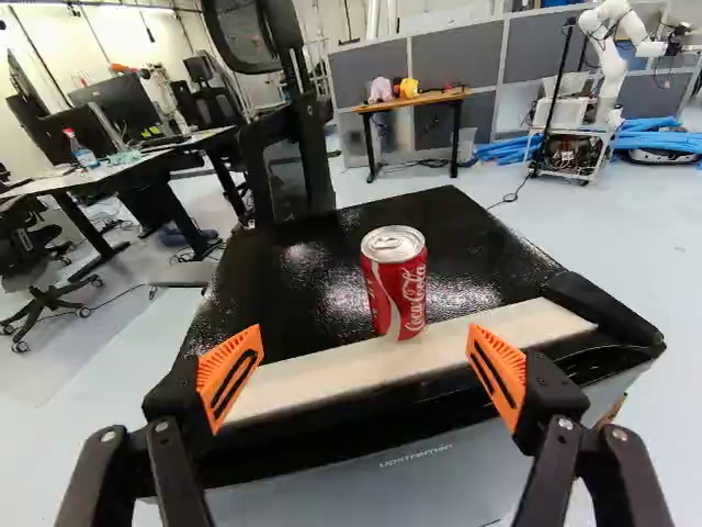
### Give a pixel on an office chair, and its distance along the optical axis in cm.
(287, 153), 66.7 cm

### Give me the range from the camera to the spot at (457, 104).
Maybe 239.1 cm.

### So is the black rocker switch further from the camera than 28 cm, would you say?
The camera can't see the black rocker switch from here.

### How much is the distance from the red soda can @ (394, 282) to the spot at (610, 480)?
~15.6 cm

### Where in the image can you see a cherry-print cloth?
This photo doesn't show any cherry-print cloth.

